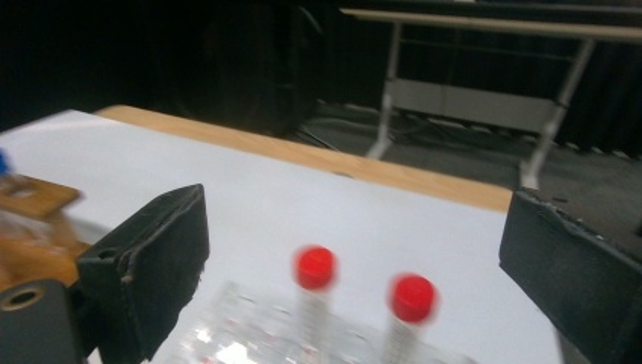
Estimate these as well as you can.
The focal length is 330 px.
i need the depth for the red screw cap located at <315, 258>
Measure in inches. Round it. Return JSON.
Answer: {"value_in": 6}
